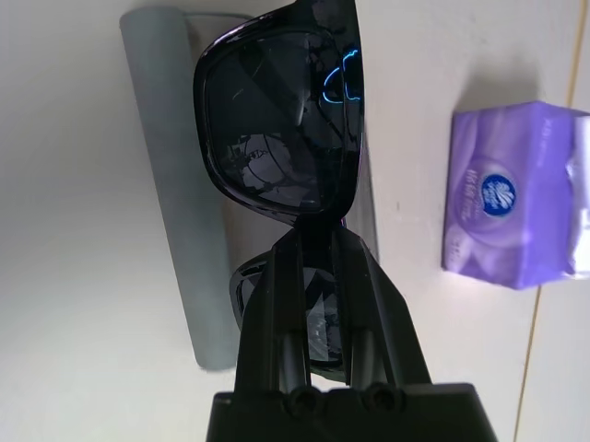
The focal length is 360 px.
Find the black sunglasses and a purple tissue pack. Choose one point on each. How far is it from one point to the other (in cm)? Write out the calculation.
Black sunglasses: at (281, 110), depth ≈ 11.2 cm
Purple tissue pack: at (512, 207), depth ≈ 22.1 cm
Offset across the image ≈ 14.2 cm
Depth offset = 22.1 − 11.2 = 10.9 cm
Distance = √(offset across the image² + depth offset²) = √(14.2² + 10.9²) = 17.9 cm
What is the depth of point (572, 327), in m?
0.396
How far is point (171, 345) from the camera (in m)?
0.176
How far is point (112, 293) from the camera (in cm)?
16.1
